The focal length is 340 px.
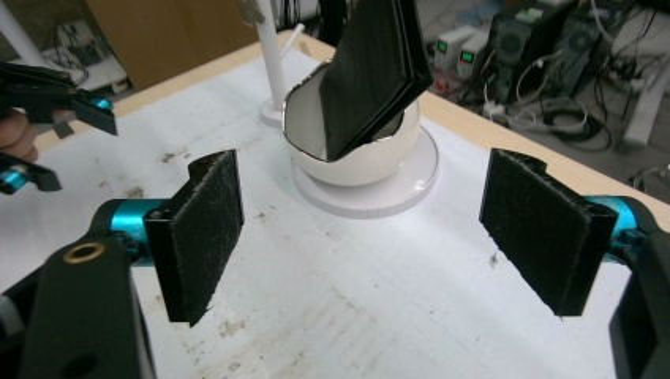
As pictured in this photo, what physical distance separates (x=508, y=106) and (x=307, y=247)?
1.43m

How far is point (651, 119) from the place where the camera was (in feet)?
4.09

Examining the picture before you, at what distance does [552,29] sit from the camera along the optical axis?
130.6cm

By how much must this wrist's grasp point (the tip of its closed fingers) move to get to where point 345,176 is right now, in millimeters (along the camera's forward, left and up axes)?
(199, -1, 18)

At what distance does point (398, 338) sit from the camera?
0.27m

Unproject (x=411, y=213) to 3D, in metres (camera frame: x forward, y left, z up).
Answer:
(0.344, -0.077, -0.025)

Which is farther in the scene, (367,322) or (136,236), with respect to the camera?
(367,322)

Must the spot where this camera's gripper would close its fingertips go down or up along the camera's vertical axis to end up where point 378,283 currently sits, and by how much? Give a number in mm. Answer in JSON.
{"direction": "down", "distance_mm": 75}

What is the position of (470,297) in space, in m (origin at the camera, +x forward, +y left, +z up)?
(0.283, -0.112, -0.090)

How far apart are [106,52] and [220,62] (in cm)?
160.7

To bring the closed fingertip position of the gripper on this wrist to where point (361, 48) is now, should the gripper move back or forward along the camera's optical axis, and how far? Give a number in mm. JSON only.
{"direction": "forward", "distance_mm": 143}

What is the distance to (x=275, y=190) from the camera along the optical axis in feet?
1.24

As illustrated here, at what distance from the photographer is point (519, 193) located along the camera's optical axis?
3.63 inches

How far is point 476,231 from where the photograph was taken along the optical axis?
1.065ft

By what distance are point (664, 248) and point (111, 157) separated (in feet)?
1.69

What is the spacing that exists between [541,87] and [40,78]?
5.206 feet

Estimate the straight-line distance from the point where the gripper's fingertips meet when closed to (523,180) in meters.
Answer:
0.05

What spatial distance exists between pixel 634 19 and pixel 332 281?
230.6 cm

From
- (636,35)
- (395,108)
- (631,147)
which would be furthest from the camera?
(636,35)

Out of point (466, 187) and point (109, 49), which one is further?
point (109, 49)

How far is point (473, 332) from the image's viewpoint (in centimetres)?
26.4

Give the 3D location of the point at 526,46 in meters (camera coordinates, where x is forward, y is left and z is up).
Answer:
(1.285, -0.725, 0.537)

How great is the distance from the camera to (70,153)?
45.1 centimetres

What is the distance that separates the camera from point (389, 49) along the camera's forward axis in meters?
0.21

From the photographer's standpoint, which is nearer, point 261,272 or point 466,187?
point 261,272

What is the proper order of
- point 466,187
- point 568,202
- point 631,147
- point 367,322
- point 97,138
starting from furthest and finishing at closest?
1. point 631,147
2. point 97,138
3. point 466,187
4. point 367,322
5. point 568,202

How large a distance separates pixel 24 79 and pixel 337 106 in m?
0.27
